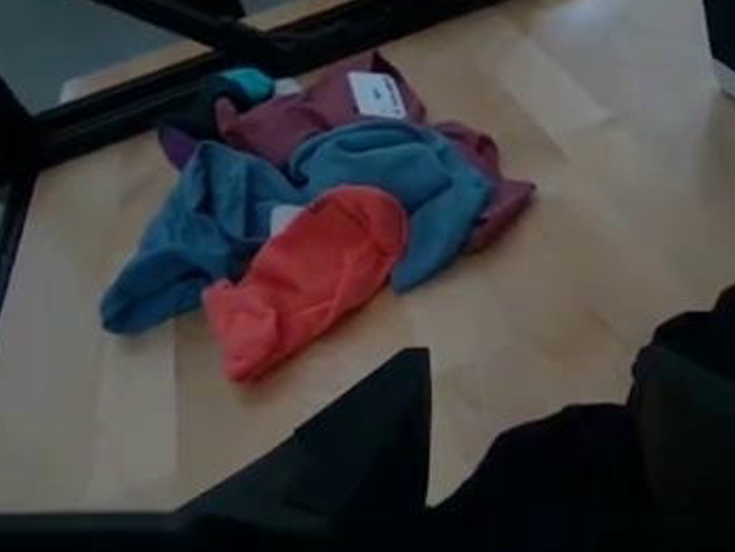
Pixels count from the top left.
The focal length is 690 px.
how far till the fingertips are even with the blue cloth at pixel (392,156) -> 0.299 meters
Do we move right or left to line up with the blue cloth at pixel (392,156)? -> left
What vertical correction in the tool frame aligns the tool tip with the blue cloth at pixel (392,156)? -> down: 0.032 meters
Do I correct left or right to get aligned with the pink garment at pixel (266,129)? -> left
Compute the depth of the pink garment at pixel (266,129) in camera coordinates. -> 0.453 meters
